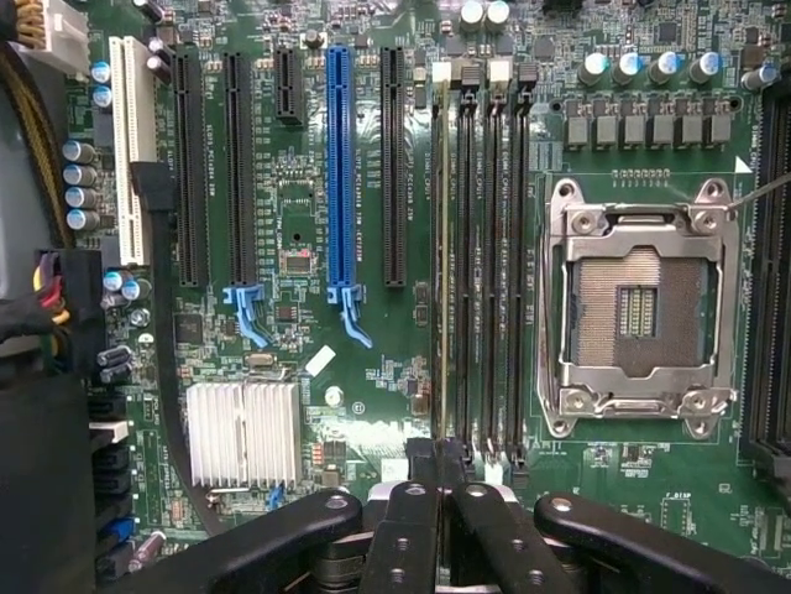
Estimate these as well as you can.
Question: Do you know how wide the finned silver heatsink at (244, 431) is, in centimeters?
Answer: 4.4cm.

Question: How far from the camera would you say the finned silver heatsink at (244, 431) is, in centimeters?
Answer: 20.1cm.

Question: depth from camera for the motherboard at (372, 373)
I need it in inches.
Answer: 8.0in.

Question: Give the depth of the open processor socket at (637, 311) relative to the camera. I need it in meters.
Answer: 0.192m.

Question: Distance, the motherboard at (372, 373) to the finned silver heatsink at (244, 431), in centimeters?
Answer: 5.8cm.

